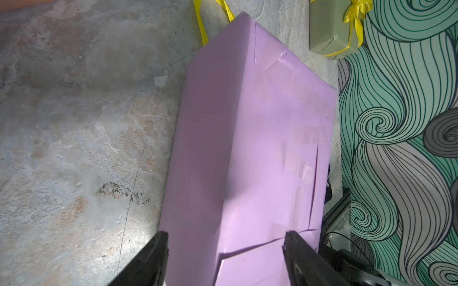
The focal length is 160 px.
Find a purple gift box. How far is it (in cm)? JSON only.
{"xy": [247, 148], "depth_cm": 12.4}
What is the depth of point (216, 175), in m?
0.126
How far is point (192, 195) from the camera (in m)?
0.150
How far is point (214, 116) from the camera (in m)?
0.139
